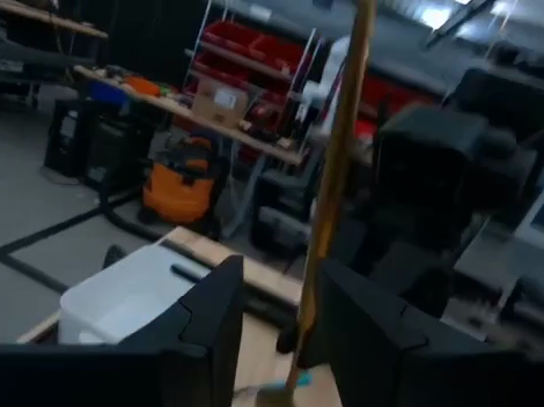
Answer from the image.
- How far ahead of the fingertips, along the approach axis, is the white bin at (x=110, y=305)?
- 32.9 centimetres or so.
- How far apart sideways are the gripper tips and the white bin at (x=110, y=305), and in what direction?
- Around 19.8 centimetres to the left.
